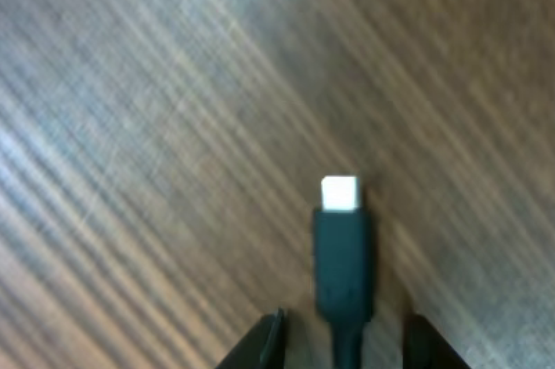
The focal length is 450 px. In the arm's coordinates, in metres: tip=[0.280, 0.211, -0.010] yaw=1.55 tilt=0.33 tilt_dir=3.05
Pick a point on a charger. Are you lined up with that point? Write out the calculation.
Charger: pixel (341, 249)
Spot straight below the gripper: (343, 336)
Gap right in the image ≈ -0.001 m
Gap up in the image ≈ 0.020 m
Image right, in the arm's axes = (cos(yaw), sin(yaw)) = (cos(1.55), sin(1.55)) = (0.021, 1.000)
Image up, in the arm's axes = (-sin(yaw), cos(yaw)) = (-1.000, 0.021)
Move = gap right × image right + gap up × image up = -0.001 × (0.021, 1.000) + 0.020 × (-1.000, 0.021) = (-0.020, -0.001) m
Target = tip + move = (0.280, 0.211) + (-0.020, -0.001) = (0.260, 0.210) m
Length of the move = √((-0.020)² + (-0.001)²) = 0.02002 m
Lined up (within 0.02 m)? 0.02002 ≥ 0.02, so no
